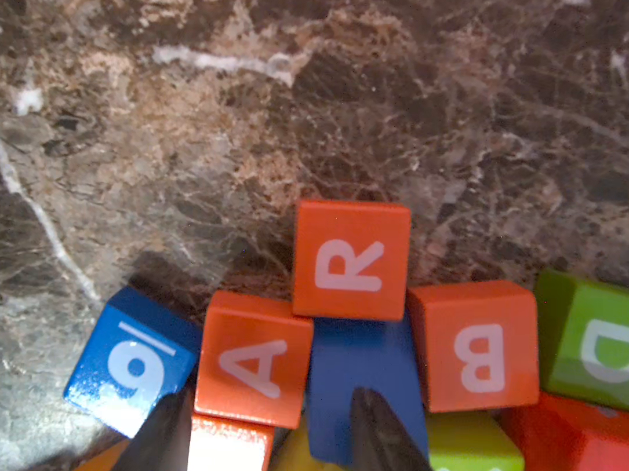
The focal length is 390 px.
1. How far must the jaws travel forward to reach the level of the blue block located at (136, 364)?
1.5 cm
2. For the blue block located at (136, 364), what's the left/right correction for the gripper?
3.6 cm left
